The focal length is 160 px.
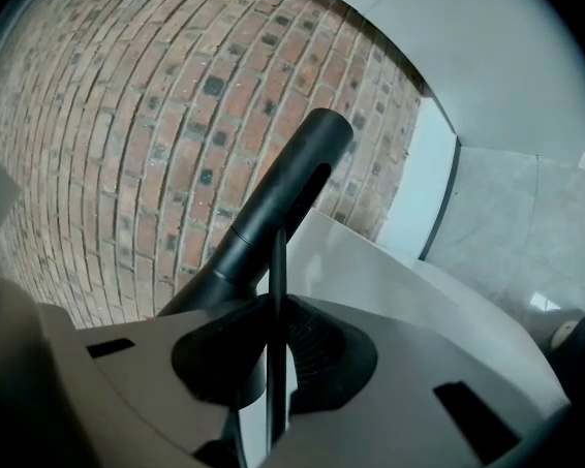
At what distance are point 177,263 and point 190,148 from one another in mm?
277

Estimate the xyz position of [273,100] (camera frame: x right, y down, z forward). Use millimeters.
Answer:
(-37, -289, 270)

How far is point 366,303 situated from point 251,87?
0.411m

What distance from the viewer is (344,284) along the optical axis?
0.138m

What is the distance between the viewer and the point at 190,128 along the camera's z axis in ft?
0.781

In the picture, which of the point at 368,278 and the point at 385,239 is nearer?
the point at 368,278

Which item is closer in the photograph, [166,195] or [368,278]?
[368,278]

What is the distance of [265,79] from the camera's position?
0.801ft

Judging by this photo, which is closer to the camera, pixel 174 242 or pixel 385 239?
pixel 174 242

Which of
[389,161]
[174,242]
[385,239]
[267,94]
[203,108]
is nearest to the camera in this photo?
[203,108]

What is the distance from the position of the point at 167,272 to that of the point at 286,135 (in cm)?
44.7

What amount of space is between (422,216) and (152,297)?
38.09 inches

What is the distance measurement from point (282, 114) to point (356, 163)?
0.236m

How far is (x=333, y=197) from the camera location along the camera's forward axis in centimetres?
41.1

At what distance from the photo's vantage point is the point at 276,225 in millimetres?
111

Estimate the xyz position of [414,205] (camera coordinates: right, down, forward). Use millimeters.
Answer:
(468, -102, 512)

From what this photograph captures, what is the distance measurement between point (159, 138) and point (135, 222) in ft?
0.649

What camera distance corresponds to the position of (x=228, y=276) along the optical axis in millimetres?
105

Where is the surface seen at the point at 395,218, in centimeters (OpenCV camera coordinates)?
(37.7, -5.2, 52.1)

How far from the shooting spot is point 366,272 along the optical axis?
0.404ft

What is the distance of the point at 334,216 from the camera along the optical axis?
435 millimetres

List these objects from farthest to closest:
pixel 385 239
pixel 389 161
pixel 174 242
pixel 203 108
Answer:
pixel 385 239, pixel 389 161, pixel 174 242, pixel 203 108

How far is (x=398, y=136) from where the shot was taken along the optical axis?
41.5 cm
